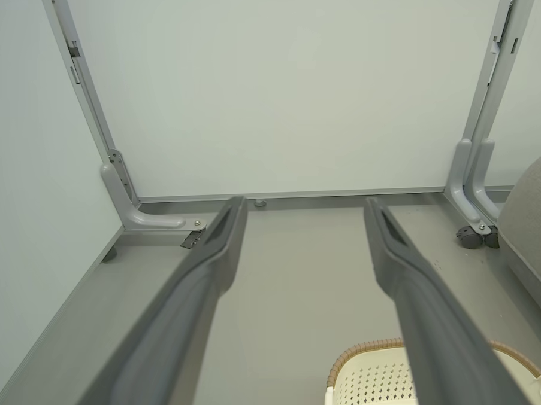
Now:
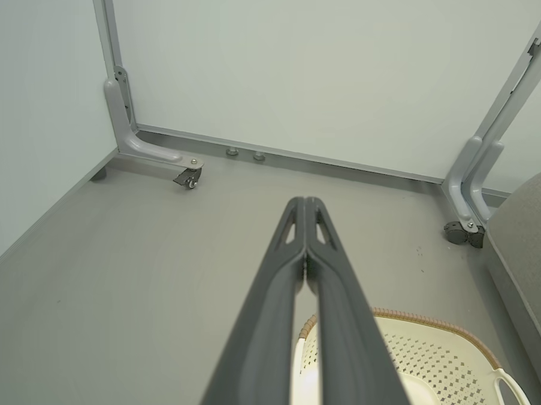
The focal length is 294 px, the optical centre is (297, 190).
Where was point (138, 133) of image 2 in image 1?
[141, 206]
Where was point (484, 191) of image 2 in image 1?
[488, 189]
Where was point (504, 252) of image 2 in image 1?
[521, 249]
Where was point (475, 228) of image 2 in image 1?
[487, 229]
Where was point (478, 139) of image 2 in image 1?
[467, 140]
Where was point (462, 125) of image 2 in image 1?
[447, 132]
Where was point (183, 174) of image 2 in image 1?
[188, 237]
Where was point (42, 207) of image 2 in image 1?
[59, 299]
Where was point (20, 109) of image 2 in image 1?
[25, 212]
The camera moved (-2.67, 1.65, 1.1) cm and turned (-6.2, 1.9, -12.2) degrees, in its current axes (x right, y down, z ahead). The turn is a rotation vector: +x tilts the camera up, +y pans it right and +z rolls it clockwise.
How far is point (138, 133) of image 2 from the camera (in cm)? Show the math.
In image 1: (141, 206)
Lens distortion: small
Corrected for the turn = (141, 206) rotated by (6.2, -1.9, 12.2) degrees = (131, 139)
Shift in x = 131 - 138 = -7 px, too small to triangulate
Depth ~ 86.3 cm
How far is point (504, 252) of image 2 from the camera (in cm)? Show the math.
In image 1: (521, 249)
Lens distortion: small
Corrected for the turn = (521, 249) rotated by (6.2, -1.9, 12.2) degrees = (488, 258)
Shift in x = 488 - 504 = -16 px
Pixels from centre = 488 - 297 = 191 px
Depth = (focal length * move right - pixels from centre * move ahead) / shift = (294 * (-2.67) - 191 * 1.1) / (-16) = (-784.98 - 210.1) / (-16) = -995.08 / (-16) = 62.2 cm
